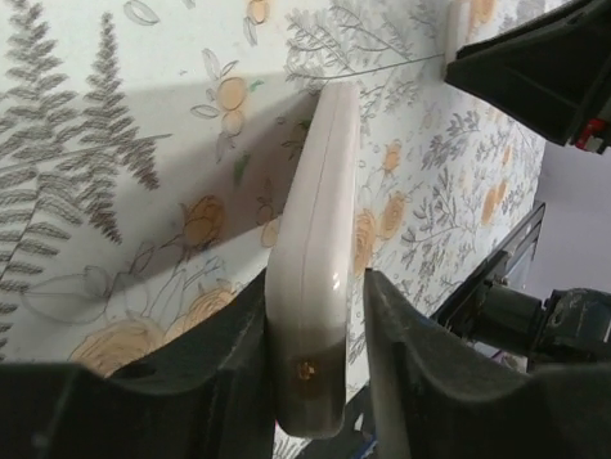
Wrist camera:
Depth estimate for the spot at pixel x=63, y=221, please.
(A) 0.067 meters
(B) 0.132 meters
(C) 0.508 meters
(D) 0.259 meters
B

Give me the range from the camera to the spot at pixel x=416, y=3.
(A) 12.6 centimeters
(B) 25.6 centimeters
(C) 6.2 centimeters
B

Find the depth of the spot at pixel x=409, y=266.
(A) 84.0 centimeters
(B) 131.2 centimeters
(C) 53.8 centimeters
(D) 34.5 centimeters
D

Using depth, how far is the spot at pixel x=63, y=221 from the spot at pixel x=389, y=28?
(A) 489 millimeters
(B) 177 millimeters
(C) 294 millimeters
B

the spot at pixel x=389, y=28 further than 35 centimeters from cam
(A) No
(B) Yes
A

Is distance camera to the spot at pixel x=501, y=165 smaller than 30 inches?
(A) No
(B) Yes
B

